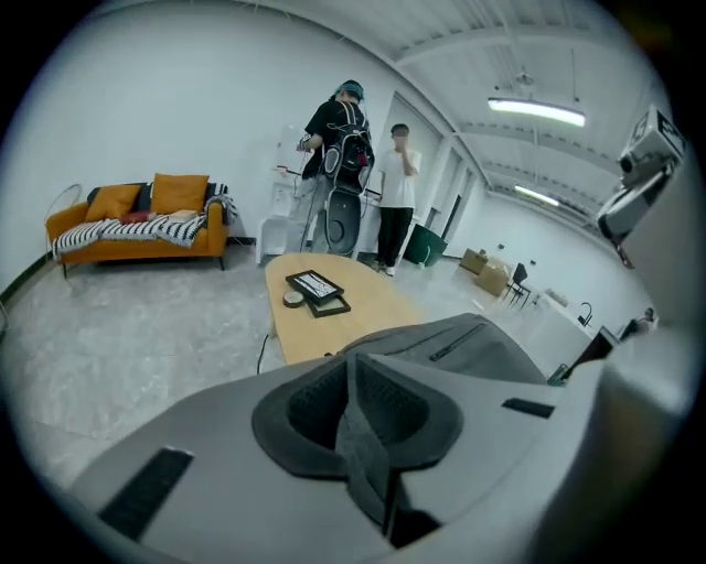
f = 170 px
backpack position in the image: (351,154)
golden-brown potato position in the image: golden-brown potato not visible
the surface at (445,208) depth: 11.6 ft
